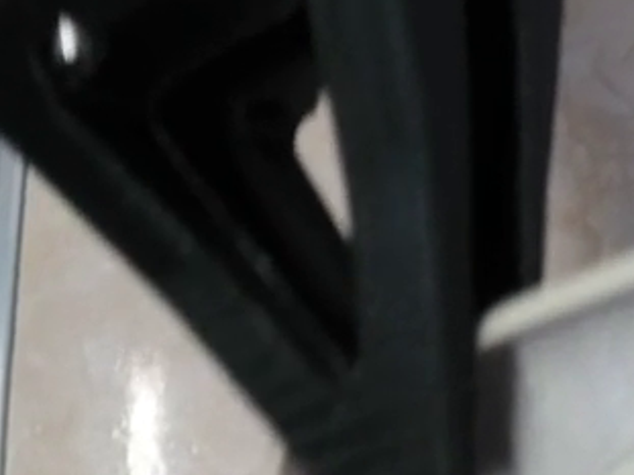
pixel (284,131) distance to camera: 14.9 cm
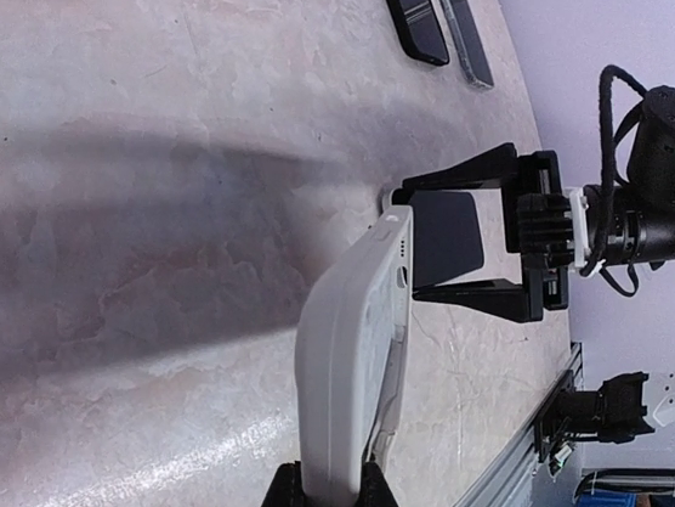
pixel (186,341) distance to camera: 17.2 cm
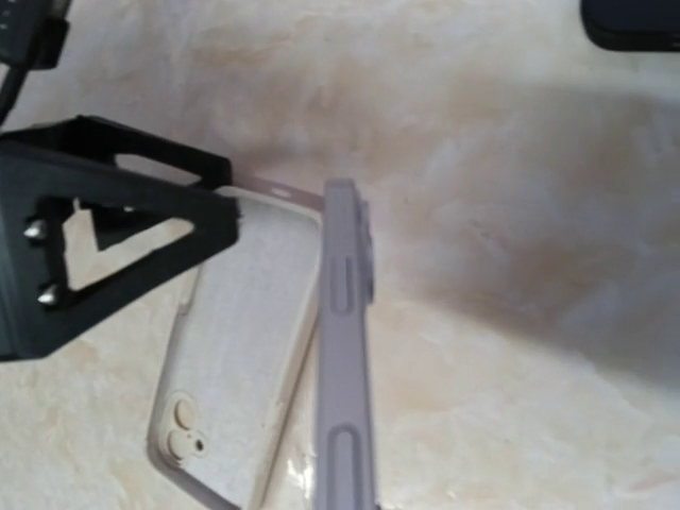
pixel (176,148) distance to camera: 25.5 cm
